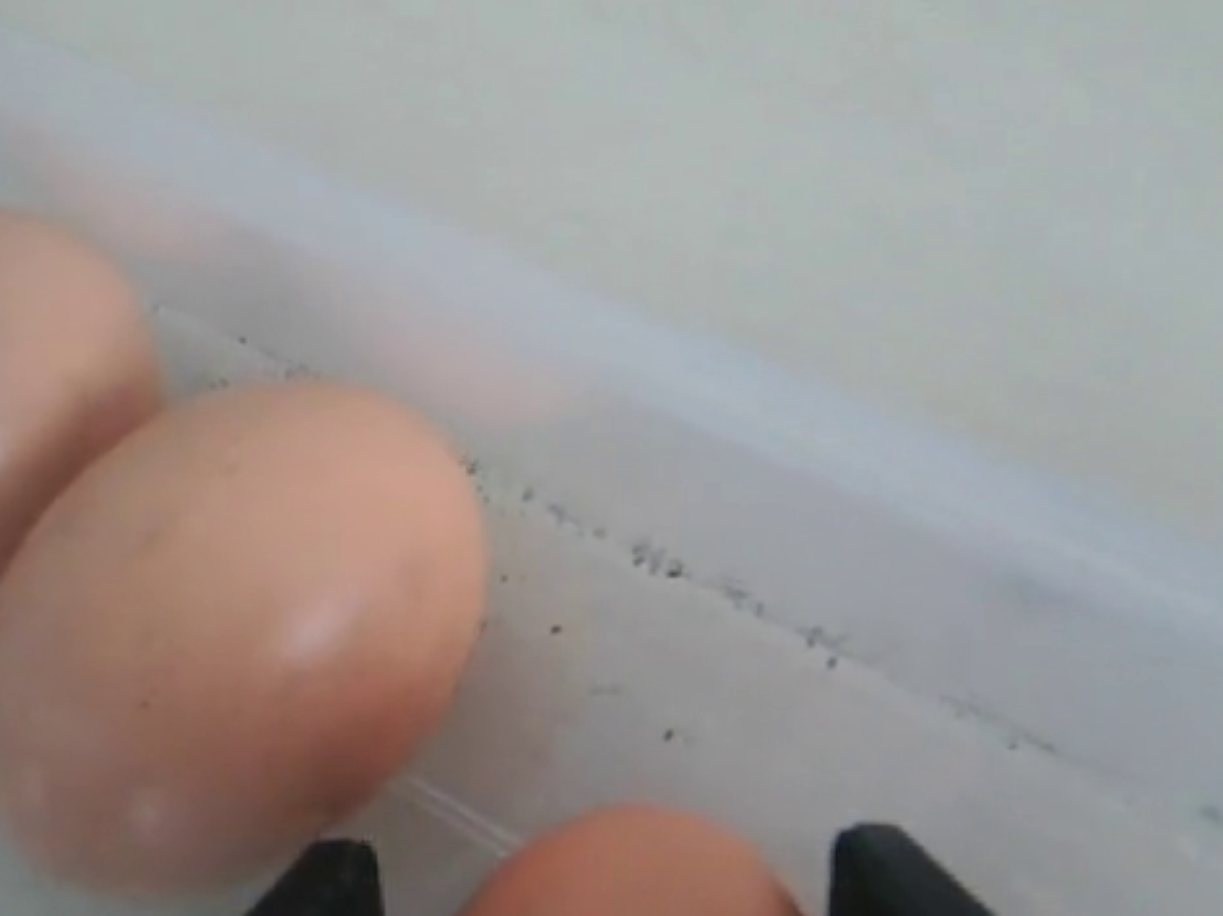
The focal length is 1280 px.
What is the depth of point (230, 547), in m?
0.113
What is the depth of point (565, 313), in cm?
16.3
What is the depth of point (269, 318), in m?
0.172
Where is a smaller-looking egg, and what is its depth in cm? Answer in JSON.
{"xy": [230, 631], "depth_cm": 11.2}
